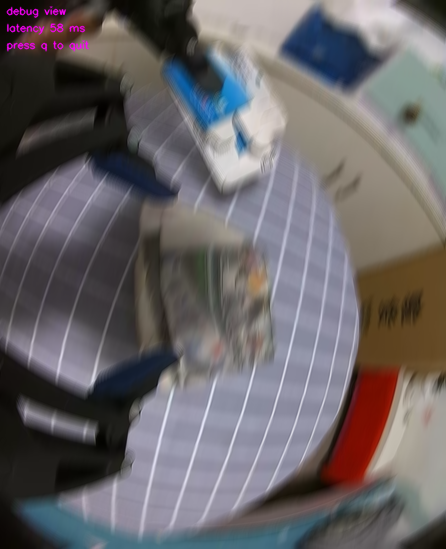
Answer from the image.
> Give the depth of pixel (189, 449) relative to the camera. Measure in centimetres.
14.0
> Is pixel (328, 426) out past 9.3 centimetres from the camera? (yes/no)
yes
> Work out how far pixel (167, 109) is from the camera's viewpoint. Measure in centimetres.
21.2
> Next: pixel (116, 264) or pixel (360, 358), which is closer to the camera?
pixel (116, 264)
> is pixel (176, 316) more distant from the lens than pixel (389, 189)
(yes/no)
no
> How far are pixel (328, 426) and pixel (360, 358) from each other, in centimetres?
74.3
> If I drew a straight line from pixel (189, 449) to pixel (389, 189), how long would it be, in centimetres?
72.9
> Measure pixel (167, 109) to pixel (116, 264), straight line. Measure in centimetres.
22.5
